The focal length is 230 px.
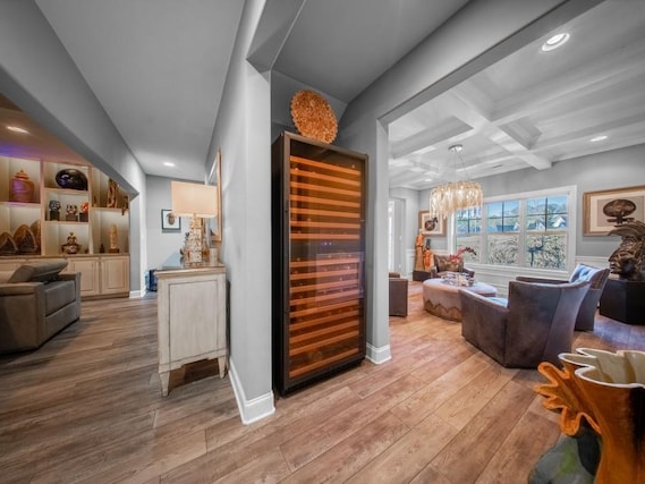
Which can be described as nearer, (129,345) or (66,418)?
(66,418)

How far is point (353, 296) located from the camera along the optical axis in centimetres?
210

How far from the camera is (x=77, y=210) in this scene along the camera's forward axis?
4.59 metres

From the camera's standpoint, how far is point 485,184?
5170 mm

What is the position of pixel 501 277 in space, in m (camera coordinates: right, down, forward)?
(4.00, 0.79, 4.90)

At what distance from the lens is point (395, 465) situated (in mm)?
1190

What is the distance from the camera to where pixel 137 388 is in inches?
74.0

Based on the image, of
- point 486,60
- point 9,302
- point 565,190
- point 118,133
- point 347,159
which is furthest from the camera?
point 565,190

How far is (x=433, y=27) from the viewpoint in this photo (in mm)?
1633

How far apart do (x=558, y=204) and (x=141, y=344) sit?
23.3 ft

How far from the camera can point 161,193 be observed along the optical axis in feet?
17.7

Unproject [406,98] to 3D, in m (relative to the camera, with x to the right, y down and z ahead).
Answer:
(0.70, -1.19, 1.85)

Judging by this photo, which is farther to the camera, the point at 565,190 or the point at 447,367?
the point at 565,190

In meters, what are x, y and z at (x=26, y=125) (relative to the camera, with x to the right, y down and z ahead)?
(-3.70, -1.46, 2.99)

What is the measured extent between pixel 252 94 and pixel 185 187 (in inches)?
48.3

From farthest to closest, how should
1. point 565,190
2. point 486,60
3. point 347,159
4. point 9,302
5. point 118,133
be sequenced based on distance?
point 565,190 > point 118,133 > point 9,302 > point 347,159 > point 486,60

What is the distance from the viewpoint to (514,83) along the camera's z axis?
2246 millimetres

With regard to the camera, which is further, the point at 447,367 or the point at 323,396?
the point at 447,367

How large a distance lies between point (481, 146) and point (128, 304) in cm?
674

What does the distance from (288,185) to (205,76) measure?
1574mm

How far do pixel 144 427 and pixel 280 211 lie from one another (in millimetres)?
1649

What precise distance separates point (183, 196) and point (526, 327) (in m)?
3.41

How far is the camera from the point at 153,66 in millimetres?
2100
